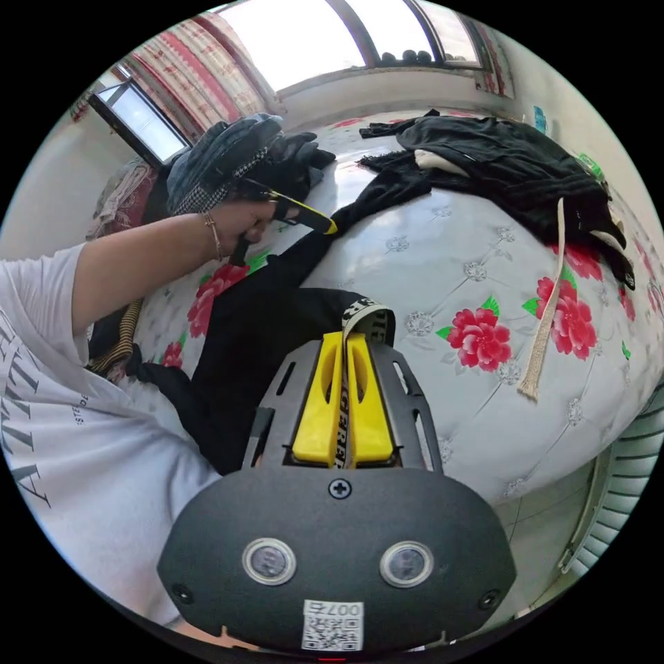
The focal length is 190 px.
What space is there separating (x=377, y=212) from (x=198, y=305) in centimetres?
48.7

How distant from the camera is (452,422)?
18.1 centimetres

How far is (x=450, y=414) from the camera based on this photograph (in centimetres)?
18.4

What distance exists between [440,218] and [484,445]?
1.201ft

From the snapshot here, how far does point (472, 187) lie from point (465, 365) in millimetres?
398

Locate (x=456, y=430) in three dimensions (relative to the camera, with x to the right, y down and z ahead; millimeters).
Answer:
(138, 102, 175)

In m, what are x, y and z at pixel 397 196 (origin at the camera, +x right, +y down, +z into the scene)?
(0.136, -0.296, 0.328)

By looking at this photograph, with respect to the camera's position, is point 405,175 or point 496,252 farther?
point 405,175

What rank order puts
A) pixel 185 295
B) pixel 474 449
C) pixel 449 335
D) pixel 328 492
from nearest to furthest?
pixel 328 492 → pixel 474 449 → pixel 449 335 → pixel 185 295

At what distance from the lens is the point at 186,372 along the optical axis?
36.2cm

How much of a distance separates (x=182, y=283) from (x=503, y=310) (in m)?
0.836

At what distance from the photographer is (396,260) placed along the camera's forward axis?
284 mm

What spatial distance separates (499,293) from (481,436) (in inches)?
7.56

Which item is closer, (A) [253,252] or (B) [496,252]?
(B) [496,252]

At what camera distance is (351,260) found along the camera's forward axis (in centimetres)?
31.3

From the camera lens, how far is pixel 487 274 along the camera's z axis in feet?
0.738

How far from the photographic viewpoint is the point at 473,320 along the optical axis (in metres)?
0.213

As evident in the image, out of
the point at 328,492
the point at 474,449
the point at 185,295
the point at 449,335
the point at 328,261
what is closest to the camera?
the point at 328,492

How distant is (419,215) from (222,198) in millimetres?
493

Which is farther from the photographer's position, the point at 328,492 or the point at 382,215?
the point at 382,215

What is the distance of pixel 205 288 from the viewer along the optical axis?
45.7 centimetres

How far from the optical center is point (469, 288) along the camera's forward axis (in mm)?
229

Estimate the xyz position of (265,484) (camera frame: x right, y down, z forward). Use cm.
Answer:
(-1.9, 4.2, 4.5)
